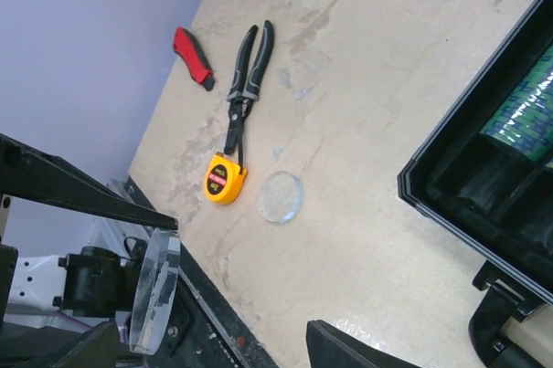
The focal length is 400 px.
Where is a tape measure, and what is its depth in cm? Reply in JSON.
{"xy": [224, 182], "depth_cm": 49.3}
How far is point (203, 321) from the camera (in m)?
0.501
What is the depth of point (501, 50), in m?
0.250
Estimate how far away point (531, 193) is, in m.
0.249
